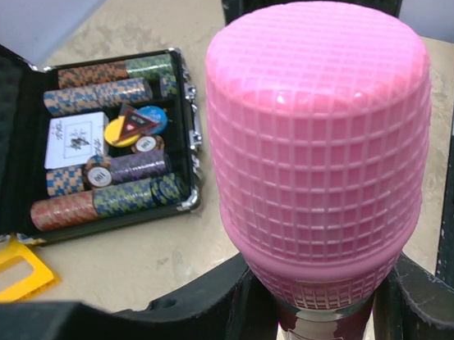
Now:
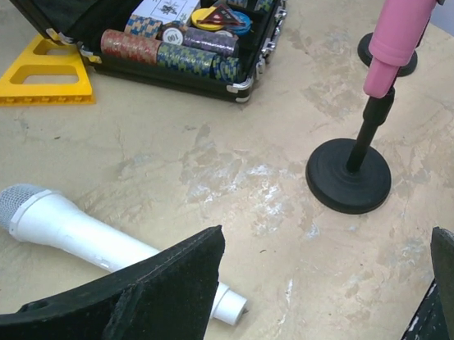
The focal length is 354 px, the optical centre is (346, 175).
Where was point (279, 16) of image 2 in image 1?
[191, 96]
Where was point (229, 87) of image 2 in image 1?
[179, 208]
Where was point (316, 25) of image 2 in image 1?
hidden
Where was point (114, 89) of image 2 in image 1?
[71, 256]
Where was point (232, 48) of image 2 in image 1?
[162, 162]
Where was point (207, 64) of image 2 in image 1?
[147, 194]
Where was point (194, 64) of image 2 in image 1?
[136, 200]
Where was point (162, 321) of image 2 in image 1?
on the gripper
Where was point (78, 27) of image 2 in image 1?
[3, 217]
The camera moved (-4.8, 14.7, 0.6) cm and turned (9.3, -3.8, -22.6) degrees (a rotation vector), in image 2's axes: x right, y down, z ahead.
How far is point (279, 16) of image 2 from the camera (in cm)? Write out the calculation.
Match in image 1: (191, 96)
Lens distortion: small
With the camera's turn undone = (191, 96) rotated by (-9.3, 3.8, 22.6) degrees = (251, 109)
Disparity in y = 109 - 16 = 93 px
Pixels from centre = 109 - 175 = -66 px
Depth = (focal length * move down - pixels from centre * move ahead) / disparity = (354 * 14.7 - (-66) * 0.6) / 93 = (5203.8 - (-39.6)) / 93 = 5243.4 / 93 = 56.4 cm
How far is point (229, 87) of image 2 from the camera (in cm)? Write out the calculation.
Match in image 1: (179, 208)
Lens distortion: small
With the camera's turn undone = (179, 208) rotated by (-9.3, 3.8, 22.6) degrees = (193, 202)
Disparity in y = 202 - 87 = 115 px
Pixels from centre = 202 - 175 = 27 px
Depth = (focal length * move down - pixels from centre * move ahead) / disparity = (354 * 14.7 - 27 * 0.6) / 115 = (5203.8 - 16.2) / 115 = 5187.6 / 115 = 45.1 cm
